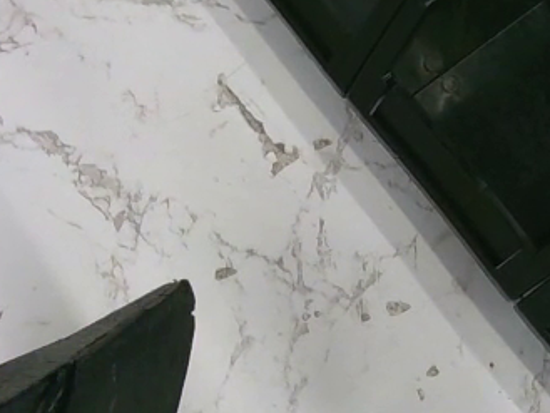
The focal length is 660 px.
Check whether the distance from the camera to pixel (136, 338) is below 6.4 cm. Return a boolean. False
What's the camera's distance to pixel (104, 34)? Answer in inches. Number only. 15
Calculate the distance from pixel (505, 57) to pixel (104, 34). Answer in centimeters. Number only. 21
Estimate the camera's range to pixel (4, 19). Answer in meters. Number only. 0.39
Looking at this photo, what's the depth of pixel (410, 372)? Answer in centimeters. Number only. 30
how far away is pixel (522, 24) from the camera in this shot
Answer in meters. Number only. 0.32
